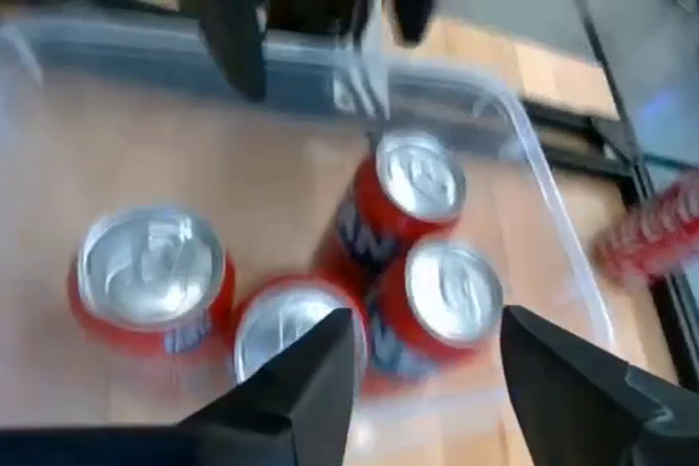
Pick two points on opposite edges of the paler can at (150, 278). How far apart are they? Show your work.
True size ≈ 6.4 cm
Opposite edges: (144, 357), (157, 206)
Size in pixels = √((157 − 144)² + (357 − 206)²) = 152 px
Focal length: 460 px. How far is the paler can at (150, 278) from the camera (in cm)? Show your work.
Distance from the camera = focal length × true size ÷ size in pixels = 460 × 6.4 ÷ 152 = 19.4 cm
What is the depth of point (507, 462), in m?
0.324
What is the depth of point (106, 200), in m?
0.308
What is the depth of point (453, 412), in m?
0.326
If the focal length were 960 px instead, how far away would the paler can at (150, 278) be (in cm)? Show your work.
Distance from the camera = focal length × true size ÷ size in pixels = 960 × 6.4 ÷ 152 = 40.4 cm
